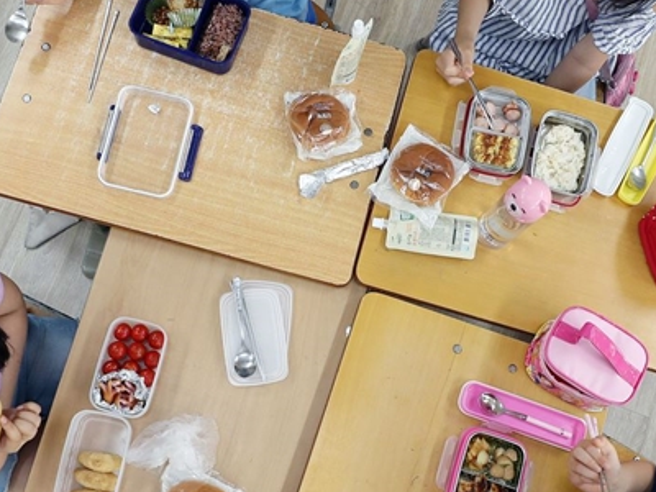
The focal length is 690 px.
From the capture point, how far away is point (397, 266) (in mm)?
1412

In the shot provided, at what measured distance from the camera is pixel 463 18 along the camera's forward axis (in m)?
1.61

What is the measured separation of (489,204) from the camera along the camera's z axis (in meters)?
1.45

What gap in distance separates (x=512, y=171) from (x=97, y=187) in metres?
0.85

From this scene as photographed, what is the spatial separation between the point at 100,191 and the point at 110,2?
418mm

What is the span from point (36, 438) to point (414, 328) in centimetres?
88

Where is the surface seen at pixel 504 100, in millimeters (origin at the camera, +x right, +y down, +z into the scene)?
(378, -310, 1481)

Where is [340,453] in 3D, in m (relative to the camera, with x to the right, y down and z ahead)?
(0.02, 0.41, 1.33)

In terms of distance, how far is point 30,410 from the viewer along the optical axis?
4.36 ft

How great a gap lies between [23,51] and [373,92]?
73 cm

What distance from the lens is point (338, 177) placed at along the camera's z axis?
142cm

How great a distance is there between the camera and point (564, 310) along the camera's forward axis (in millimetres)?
1356

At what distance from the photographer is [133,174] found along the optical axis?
55.0 inches

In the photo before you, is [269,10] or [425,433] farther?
[269,10]

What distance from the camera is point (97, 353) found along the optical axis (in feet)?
4.47

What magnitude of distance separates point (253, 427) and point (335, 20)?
5.03 feet

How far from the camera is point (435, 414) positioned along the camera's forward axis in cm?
136

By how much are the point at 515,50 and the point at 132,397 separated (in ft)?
4.15

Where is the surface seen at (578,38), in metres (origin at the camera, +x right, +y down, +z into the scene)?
(0.63, -0.52, 1.73)

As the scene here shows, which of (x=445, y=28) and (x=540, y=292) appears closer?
(x=540, y=292)
